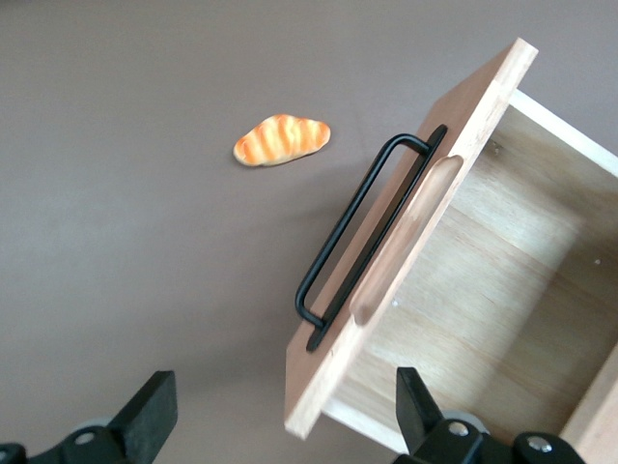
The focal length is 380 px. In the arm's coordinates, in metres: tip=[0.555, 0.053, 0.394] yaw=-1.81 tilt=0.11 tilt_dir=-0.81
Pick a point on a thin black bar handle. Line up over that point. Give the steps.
Thin black bar handle: at (412, 142)
Where the gripper would land: (286, 254)
Gap right in the picture: about 0.090 m
Gap up in the picture: about 0.109 m
Picture right, in the arm's axes = (cos(yaw), sin(yaw)) = (cos(-1.81), sin(-1.81)) = (-0.237, -0.972)
Picture up, in the arm's axes = (-sin(yaw), cos(yaw)) = (0.972, -0.237)
Move = gap right * picture right + gap up * picture up = 0.090 * (-0.237, -0.972) + 0.109 * (0.972, -0.237) = (0.085, -0.113) m
Goal = tip + move = (0.555, 0.053) + (0.085, -0.113) = (0.640, -0.060) m
Length of the move = sqrt(0.085^2 + (-0.113)^2) = 0.141 m
Lined up already (within 0.02 m)? 0.141 >= 0.02, so no
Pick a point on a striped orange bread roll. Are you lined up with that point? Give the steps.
Striped orange bread roll: at (284, 137)
Where the gripper would land: (286, 254)
Gap right in the picture: about -0.001 m
Gap up in the picture: about 0.163 m
Picture right, in the arm's axes = (cos(yaw), sin(yaw)) = (cos(-1.81), sin(-1.81)) = (-0.237, -0.972)
Picture up, in the arm's axes = (-sin(yaw), cos(yaw)) = (0.972, -0.237)
Move = gap right * picture right + gap up * picture up = -0.001 * (-0.237, -0.972) + 0.163 * (0.972, -0.237) = (0.159, -0.038) m
Goal = tip + move = (0.555, 0.053) + (0.159, -0.038) = (0.714, 0.015) m
Length of the move = sqrt(0.159^2 + (-0.038)^2) = 0.163 m
Lined up (within 0.02 m)? 0.163 >= 0.02, so no
